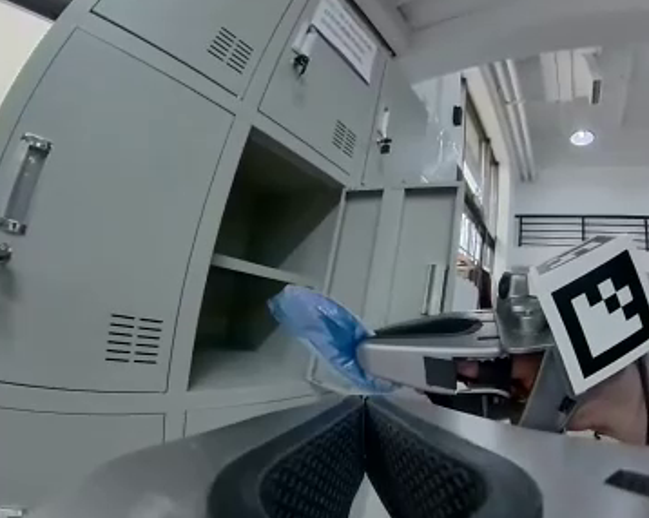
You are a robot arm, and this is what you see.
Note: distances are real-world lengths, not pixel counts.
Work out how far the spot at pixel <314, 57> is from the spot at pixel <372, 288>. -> About 19.3 in
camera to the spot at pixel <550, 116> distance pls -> About 164.0 in
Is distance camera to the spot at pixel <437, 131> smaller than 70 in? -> Yes
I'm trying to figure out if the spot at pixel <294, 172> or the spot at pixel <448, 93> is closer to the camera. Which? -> The spot at pixel <294, 172>
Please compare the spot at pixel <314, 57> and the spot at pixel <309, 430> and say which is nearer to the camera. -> The spot at pixel <309, 430>
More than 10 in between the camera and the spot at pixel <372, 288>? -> Yes
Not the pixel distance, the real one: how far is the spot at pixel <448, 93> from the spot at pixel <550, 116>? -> About 162.6 in
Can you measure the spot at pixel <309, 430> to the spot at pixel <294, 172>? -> About 21.5 in
